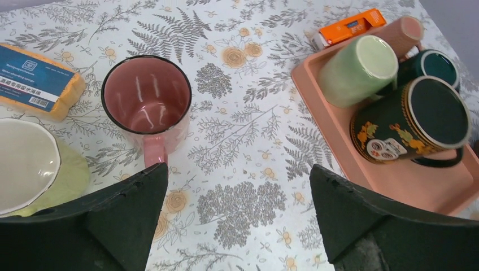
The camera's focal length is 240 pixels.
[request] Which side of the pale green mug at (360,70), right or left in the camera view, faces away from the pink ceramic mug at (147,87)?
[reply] right
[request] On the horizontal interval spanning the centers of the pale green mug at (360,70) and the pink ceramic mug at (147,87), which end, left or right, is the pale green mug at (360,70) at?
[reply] right
